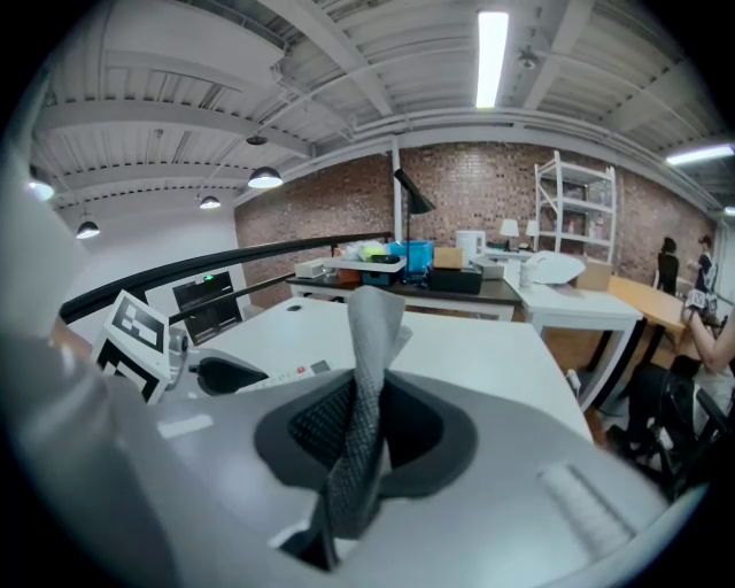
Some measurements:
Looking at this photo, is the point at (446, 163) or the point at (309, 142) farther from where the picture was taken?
The point at (309, 142)
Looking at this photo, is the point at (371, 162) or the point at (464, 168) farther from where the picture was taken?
The point at (371, 162)
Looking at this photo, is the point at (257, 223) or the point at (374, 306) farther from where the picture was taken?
The point at (257, 223)
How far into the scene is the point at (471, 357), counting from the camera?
Around 28 centimetres
